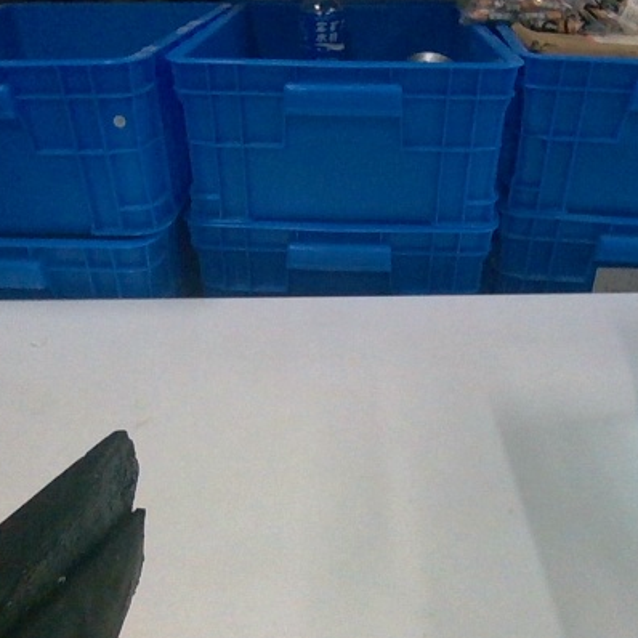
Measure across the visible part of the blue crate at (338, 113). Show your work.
Actual size ≈ 28.3 cm
Edges: (186, 113), (504, 113)
Size in pixels = 504 − 186 = 318 px
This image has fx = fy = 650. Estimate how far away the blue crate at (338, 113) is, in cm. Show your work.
Depth = focal length × actual size / size in pixels = 650 × 28.3 / 318 = 57.8 cm
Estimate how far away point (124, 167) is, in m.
0.562
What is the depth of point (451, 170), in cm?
60.5
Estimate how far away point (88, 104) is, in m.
0.530
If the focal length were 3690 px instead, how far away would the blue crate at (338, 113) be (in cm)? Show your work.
Depth = focal length × actual size / size in pixels = 3690 × 28.3 / 318 = 328.4 cm
